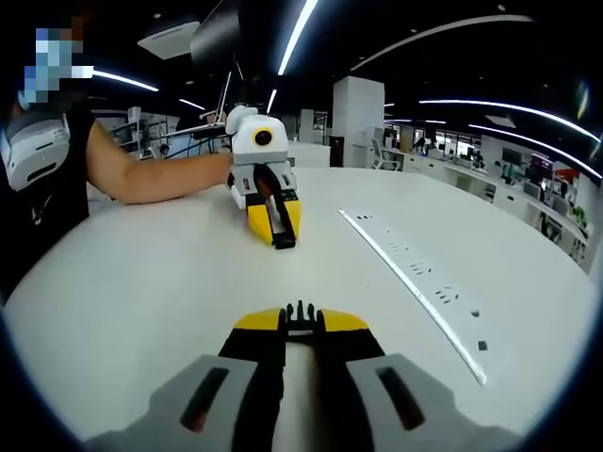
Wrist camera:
In this image, which is closer: the spot at (349,118) or the spot at (337,264)?
the spot at (337,264)

The spot at (315,126) is how far from the camera? Roughly is fine. Say it as you would aloud.
five hundred nineteen centimetres

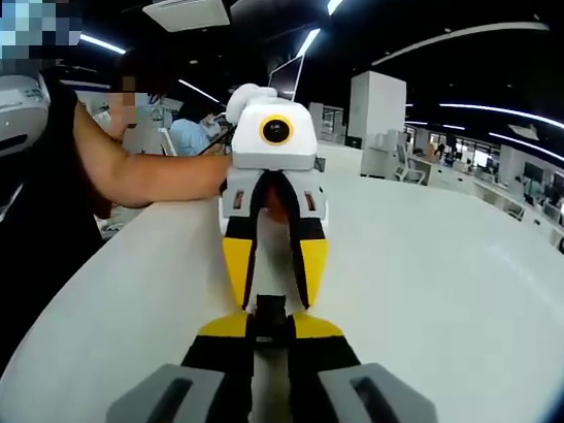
In this image, which is closer: the spot at (404,169) or the spot at (364,105)?
the spot at (404,169)

The spot at (377,330) is how far from the camera? Roughly is fine. Say it as you would aloud.
twelve centimetres

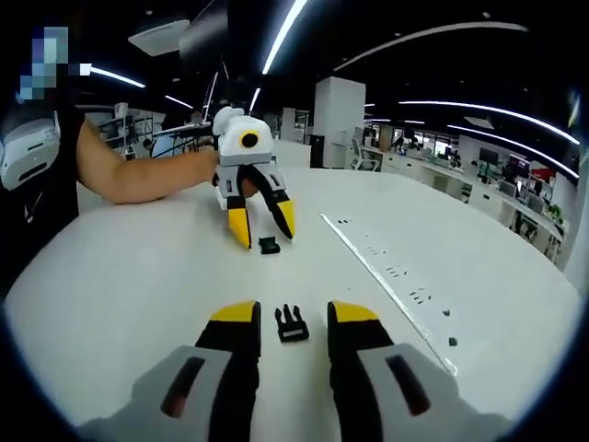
In this image, which is closer: the spot at (174,247) or the spot at (380,149)?
the spot at (174,247)

The spot at (393,129) is how far from the camera? Roughly is fine. Say it as you would aloud.
four hundred forty centimetres

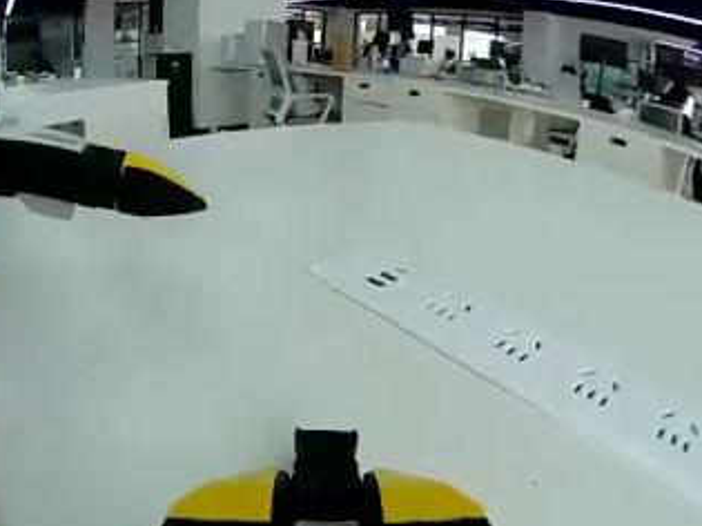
In this image, which is closer: the spot at (435,195) or the spot at (504,130)?
the spot at (435,195)

The spot at (578,484) is how far from the camera? Roughly is fine. Say it as you would aloud.
thirteen centimetres

